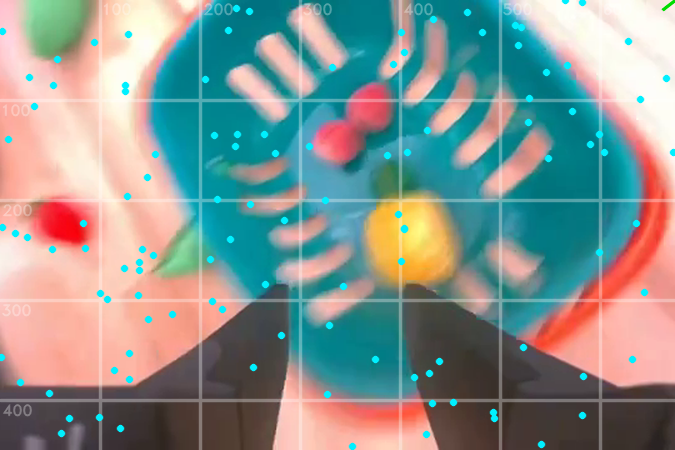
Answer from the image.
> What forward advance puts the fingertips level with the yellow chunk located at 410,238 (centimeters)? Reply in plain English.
Looks like 10.2 cm.
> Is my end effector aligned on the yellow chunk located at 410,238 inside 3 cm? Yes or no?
No.
